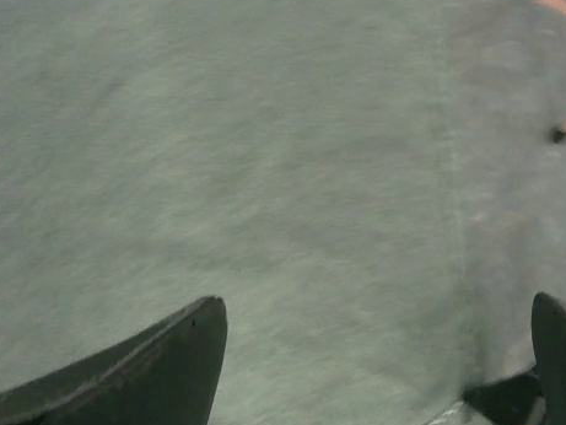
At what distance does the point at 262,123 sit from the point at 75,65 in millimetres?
122

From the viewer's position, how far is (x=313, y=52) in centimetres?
42.3

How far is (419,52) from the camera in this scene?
0.489 meters

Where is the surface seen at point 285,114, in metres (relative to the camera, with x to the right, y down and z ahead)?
(0.003, -0.073, 0.407)

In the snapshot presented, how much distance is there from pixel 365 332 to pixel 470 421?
18.2 centimetres

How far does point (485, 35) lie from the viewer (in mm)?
546

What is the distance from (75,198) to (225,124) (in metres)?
0.107

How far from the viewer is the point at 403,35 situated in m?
0.478

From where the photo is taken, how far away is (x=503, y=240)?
0.551m

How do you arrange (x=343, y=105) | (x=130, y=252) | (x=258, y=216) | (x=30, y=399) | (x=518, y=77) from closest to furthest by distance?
(x=30, y=399)
(x=130, y=252)
(x=258, y=216)
(x=343, y=105)
(x=518, y=77)

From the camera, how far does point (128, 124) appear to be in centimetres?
34.7

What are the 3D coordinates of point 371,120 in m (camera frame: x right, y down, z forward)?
(0.076, -0.078, 0.452)

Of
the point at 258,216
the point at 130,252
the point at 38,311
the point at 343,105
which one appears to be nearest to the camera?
the point at 38,311

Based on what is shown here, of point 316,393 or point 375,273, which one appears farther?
point 375,273

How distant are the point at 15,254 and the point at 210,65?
16.7cm

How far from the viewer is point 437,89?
50.0 centimetres

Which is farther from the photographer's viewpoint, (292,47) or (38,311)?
(292,47)

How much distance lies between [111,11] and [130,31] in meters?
0.014

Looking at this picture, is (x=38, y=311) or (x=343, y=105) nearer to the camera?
(x=38, y=311)

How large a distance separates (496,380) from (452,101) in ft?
0.983

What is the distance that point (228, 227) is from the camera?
0.379 meters

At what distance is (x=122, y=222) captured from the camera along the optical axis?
0.342 m

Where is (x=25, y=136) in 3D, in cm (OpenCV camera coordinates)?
(-13.7, -4.0, 31.9)
